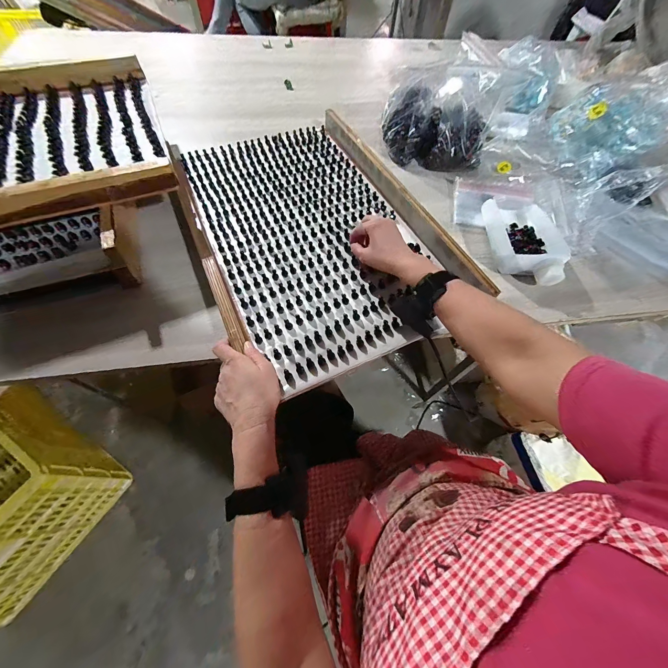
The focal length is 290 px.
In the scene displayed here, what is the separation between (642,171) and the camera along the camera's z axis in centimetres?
54.1

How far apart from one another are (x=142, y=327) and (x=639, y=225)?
95.4 centimetres

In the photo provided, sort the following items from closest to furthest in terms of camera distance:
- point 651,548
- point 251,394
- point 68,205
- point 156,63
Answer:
point 651,548 < point 251,394 < point 68,205 < point 156,63

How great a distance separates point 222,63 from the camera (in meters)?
0.86

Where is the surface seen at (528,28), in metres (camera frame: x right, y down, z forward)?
(0.933, -1.465, 1.397)

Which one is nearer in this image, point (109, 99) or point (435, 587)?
point (435, 587)

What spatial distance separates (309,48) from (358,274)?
0.89 meters

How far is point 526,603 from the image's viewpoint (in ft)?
0.56

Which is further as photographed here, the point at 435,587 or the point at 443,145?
the point at 443,145

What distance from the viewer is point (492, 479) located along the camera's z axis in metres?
0.41

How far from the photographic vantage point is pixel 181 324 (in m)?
0.46

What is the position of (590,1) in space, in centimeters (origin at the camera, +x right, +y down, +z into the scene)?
(127.3, -164.8, 144.3)

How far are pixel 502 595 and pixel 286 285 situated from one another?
0.43 m

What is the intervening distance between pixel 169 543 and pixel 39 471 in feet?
1.38

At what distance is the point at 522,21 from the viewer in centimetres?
138.9

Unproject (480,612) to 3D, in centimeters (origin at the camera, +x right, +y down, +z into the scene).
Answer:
(9.1, 17.2, 18.0)

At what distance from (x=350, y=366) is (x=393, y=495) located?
194mm

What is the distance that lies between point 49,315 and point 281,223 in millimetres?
385

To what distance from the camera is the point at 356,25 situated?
1927mm

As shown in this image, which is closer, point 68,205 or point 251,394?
point 251,394

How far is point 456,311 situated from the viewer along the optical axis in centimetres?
35.8

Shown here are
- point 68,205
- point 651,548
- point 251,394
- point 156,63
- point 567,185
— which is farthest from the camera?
point 156,63

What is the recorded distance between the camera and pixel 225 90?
765 millimetres
